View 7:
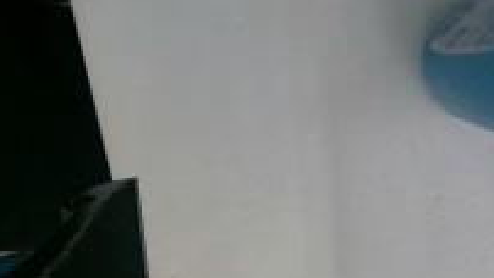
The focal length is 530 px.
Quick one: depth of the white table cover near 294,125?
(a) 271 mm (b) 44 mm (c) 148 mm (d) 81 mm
(a)
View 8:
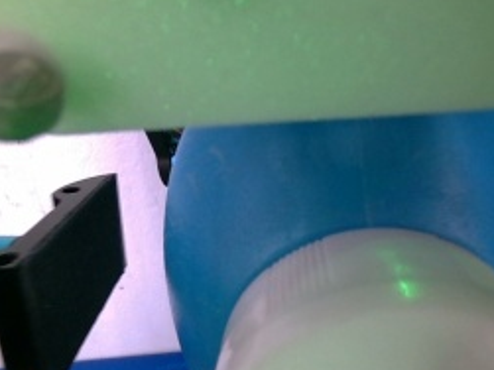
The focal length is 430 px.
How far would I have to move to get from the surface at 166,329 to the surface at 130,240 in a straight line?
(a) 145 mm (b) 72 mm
(b)
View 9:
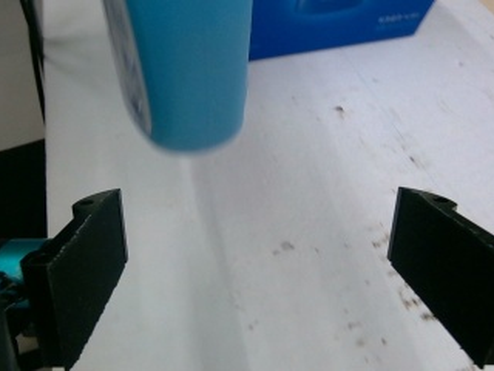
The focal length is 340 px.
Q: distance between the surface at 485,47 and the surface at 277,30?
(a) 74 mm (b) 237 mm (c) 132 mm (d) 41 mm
(b)
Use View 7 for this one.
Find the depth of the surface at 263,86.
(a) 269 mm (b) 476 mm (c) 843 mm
(a)
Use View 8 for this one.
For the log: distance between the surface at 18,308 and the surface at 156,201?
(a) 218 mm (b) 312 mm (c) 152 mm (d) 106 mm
(a)
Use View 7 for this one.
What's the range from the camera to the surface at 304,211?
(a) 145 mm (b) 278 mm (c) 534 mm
(b)
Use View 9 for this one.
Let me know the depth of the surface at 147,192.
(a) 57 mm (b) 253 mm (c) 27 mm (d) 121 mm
(b)
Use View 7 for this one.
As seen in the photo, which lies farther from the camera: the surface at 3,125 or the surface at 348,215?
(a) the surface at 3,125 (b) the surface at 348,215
(a)
